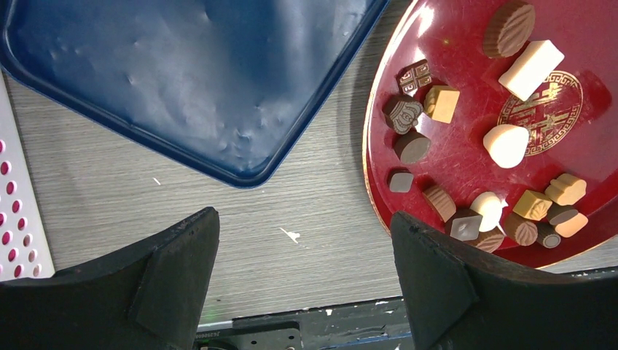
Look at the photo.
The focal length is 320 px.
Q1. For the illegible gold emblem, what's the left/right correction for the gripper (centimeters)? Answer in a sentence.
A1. Taken left-right from the claw, the illegible gold emblem is located 19.3 cm right.

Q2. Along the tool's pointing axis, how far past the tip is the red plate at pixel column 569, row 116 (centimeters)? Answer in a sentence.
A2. In the pointing direction, the distance still to close between the jaws and the red plate is 11.8 cm.

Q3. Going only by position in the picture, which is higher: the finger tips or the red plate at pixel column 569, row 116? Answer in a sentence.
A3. The red plate at pixel column 569, row 116 is higher in the picture.

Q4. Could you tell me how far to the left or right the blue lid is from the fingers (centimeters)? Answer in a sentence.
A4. The left-right offset of the blue lid with respect to the end effector is 6.7 cm left.

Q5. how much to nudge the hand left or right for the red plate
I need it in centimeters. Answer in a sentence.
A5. The TCP must translate sideways to align with the red plate, by 21.5 cm right.

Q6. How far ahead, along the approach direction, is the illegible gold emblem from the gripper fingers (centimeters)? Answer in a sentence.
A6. Counting only the direction the gripper points, the illegible gold emblem is ahead of the jaw tips by 11.7 cm.

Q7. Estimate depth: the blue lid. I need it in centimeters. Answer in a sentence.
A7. The distance between the lens and the blue lid is 21.1 cm.

